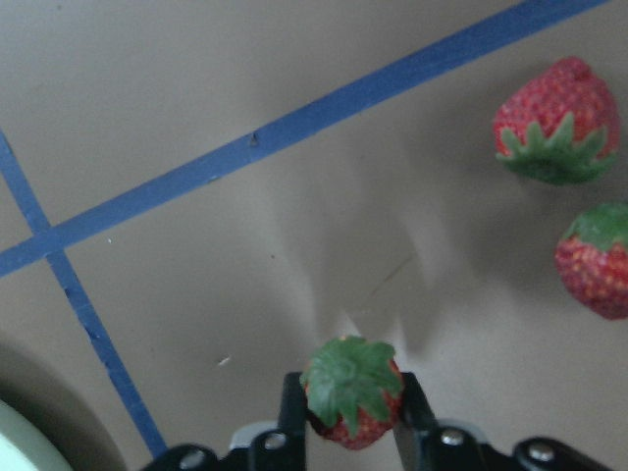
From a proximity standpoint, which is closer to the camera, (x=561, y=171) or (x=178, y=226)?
(x=561, y=171)

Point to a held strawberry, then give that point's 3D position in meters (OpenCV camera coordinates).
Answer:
(350, 392), at (0.010, 0.044, 0.128)

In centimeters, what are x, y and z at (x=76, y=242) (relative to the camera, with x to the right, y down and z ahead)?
(-9.7, 0.2, 18.5)

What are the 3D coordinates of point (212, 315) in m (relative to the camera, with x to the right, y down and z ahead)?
(-0.041, 0.031, 0.181)

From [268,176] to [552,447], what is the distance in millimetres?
116

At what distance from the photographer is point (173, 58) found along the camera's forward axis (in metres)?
0.16

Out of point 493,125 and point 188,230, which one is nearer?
point 493,125

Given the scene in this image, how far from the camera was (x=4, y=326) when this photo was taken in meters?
0.20

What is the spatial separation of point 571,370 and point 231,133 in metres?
0.15

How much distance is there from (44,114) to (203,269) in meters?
0.09

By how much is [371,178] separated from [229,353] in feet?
0.30

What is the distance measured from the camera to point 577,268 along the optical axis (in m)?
0.13

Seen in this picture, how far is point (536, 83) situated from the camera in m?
0.12

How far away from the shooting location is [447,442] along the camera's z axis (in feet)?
0.36

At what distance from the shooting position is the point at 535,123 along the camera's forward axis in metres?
0.12

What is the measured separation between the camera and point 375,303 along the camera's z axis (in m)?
0.17

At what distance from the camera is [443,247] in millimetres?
157

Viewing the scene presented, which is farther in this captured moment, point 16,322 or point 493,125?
point 16,322
